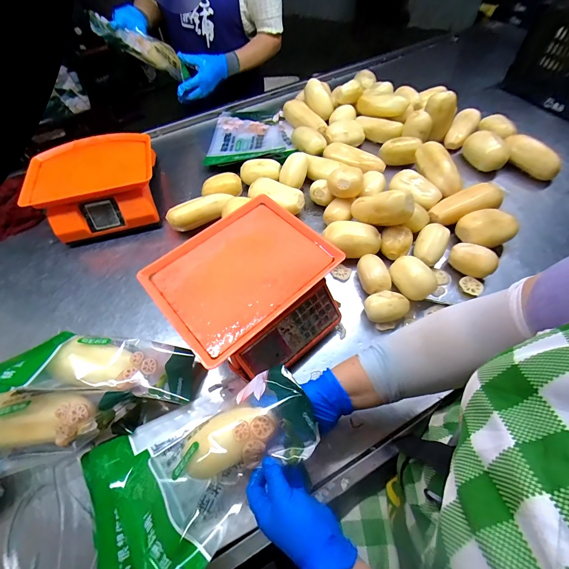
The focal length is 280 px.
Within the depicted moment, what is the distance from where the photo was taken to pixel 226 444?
363 millimetres

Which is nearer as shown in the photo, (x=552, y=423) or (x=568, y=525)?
(x=568, y=525)

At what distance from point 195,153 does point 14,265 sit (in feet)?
1.884

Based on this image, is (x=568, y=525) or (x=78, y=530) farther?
(x=78, y=530)

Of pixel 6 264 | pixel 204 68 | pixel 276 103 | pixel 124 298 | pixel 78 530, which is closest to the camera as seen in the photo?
pixel 78 530

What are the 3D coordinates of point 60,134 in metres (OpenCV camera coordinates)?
(-0.869, -0.583, 1.094)

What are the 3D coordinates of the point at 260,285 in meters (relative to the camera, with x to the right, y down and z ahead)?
(-0.041, 0.001, 0.489)

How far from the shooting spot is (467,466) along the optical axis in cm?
21.2

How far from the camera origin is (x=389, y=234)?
24.70 inches

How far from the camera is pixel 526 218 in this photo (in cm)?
73.1

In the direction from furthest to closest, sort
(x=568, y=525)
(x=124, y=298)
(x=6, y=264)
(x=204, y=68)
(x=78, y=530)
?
(x=204, y=68) > (x=6, y=264) > (x=124, y=298) > (x=78, y=530) > (x=568, y=525)

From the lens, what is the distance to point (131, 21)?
863mm

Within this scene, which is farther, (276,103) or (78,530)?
(276,103)

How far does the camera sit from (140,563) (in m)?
0.332

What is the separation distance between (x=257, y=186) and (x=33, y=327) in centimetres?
57.2

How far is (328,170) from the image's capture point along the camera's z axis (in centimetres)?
74.4

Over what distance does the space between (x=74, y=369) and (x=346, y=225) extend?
573mm

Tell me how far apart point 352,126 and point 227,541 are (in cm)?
99.9

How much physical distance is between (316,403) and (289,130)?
860 millimetres

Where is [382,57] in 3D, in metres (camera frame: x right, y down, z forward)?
(0.397, -0.914, 1.137)

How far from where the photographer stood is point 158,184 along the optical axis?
2.761 feet

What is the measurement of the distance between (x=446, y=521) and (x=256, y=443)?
0.745 ft

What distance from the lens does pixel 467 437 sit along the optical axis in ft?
0.745
